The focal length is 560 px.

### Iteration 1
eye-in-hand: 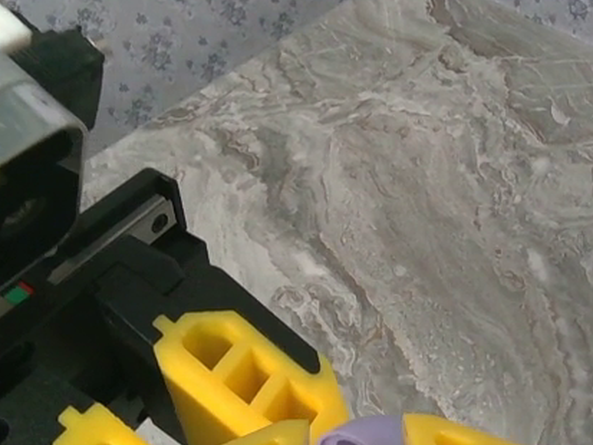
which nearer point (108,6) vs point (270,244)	Point (270,244)

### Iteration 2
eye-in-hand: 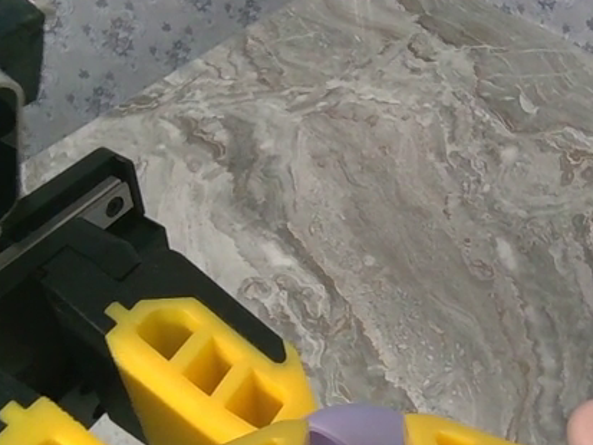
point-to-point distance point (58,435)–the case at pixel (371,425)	57 mm
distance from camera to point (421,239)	476 mm
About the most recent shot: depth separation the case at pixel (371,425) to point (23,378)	34 mm
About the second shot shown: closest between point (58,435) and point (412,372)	Point (58,435)
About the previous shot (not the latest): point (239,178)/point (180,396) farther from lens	Point (239,178)
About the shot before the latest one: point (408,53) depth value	650 mm
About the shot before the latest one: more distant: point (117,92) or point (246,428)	Point (117,92)
